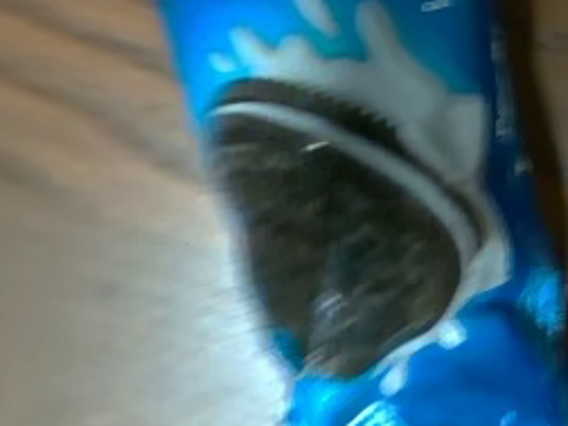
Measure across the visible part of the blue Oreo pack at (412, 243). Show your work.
Physical size: about 4.4 cm
Endpoints: (254, 279), (538, 216)
Size in pixels = sqrt((538 - 254)^2 + (279 - 216)^2) = 291 px
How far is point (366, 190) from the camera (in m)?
0.104
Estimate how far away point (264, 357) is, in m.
0.151
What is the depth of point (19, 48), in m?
0.139
